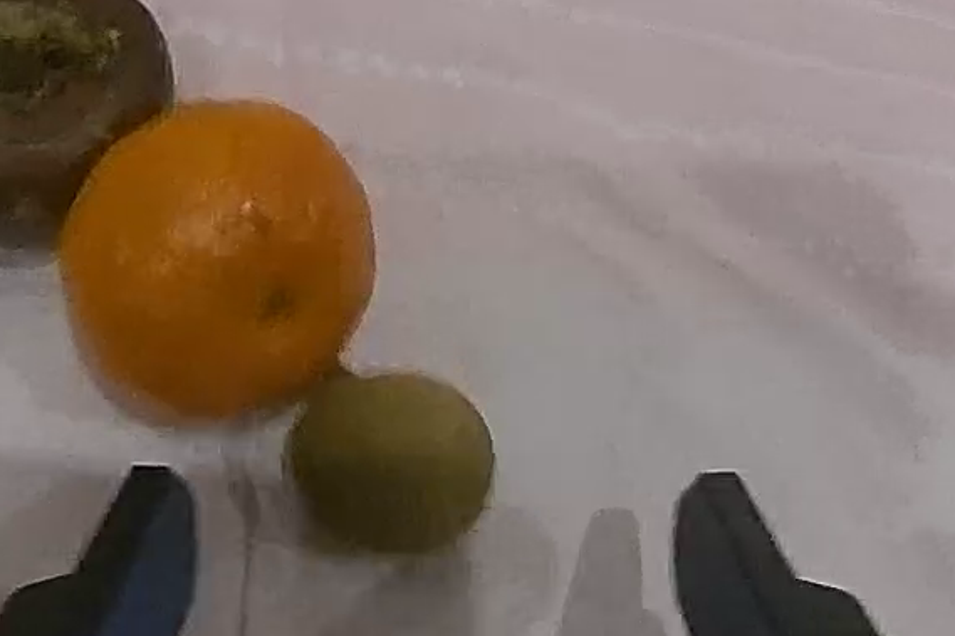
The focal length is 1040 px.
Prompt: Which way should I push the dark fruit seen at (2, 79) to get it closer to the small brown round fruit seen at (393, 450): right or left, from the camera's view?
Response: right

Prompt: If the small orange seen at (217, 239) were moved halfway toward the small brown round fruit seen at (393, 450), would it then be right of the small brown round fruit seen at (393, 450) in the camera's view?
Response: no

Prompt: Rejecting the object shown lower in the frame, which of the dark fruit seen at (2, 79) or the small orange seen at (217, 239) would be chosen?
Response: the dark fruit

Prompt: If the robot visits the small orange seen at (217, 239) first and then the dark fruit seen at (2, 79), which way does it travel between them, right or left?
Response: left

